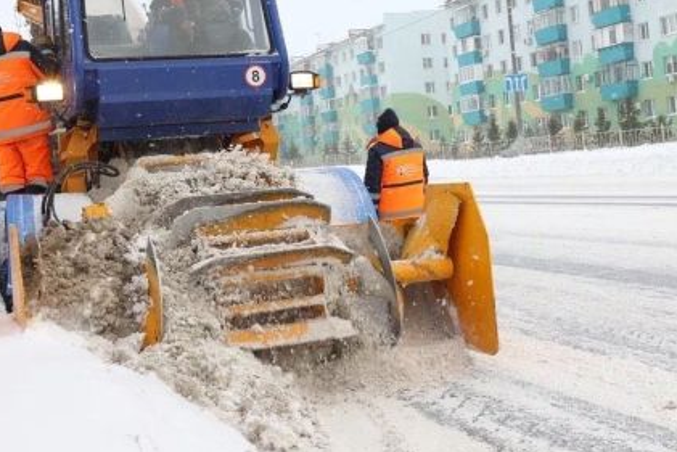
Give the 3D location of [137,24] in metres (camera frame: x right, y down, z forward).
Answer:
(-1.24, -1.25, 5.98)

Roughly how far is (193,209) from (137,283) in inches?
17.4

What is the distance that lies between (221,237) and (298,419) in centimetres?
105

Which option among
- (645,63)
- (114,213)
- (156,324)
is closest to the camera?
(156,324)

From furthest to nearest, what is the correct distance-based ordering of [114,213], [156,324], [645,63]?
[645,63], [114,213], [156,324]

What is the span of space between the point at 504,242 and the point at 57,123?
19.9ft

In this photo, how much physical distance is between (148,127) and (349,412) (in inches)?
101

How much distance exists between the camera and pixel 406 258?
5440mm

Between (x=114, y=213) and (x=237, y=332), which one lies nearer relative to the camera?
(x=237, y=332)

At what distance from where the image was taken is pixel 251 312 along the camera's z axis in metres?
4.38

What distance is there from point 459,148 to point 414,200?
43.5 m

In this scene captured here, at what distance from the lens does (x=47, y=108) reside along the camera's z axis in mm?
6311

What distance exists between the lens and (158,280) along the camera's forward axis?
4.29 metres

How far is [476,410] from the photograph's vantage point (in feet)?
14.0

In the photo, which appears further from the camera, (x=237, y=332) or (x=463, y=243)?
(x=463, y=243)

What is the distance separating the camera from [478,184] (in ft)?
84.0

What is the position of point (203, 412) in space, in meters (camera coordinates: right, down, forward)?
(-0.52, 0.72, 3.79)

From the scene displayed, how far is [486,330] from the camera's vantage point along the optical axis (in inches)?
202

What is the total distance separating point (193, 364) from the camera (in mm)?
4054

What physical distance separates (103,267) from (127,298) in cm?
23

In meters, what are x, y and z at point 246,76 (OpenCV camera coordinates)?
(-0.57, -0.94, 6.03)

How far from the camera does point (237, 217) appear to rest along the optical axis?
470cm

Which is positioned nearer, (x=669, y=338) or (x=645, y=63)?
(x=669, y=338)
